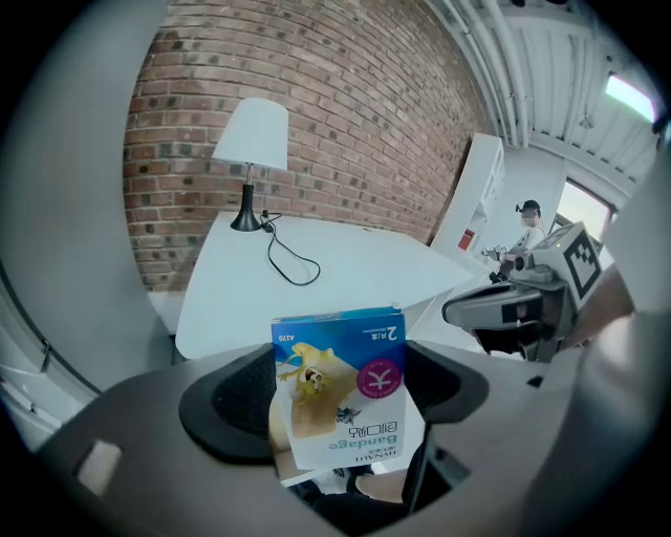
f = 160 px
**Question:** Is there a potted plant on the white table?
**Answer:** No, there is not.

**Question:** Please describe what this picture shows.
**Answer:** A gripper holds a blue and white bandage box in front of a white table with a lamp on it, beside a brick wall, while a person wearing a dark cap is visible in the background.

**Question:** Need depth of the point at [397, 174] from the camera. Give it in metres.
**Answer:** approx. 0.90 metres

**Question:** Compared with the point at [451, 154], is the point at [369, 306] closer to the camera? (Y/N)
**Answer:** Y

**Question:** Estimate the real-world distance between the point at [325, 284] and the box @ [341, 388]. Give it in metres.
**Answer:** approx. 0.26 metres

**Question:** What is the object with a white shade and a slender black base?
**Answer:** A table lamp

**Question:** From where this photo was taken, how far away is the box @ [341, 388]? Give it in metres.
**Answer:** approx. 0.08 metres

